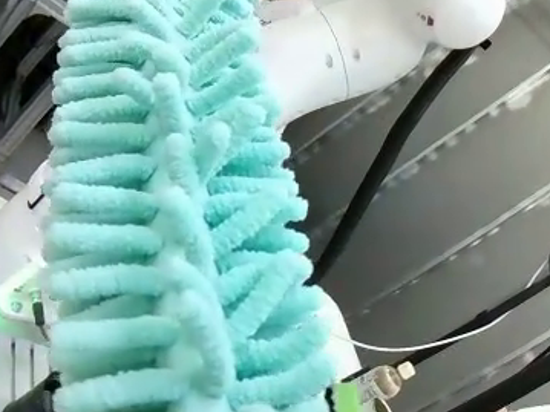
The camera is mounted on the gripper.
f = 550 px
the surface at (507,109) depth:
2.8 m
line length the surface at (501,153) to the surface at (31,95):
2.2 m
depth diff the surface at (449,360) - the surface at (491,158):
-0.4 m
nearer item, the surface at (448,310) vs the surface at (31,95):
the surface at (31,95)
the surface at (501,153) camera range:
2.7 m
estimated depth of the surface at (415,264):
2.7 m
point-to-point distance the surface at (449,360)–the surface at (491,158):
1.1 m
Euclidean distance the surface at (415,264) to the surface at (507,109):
1.0 m
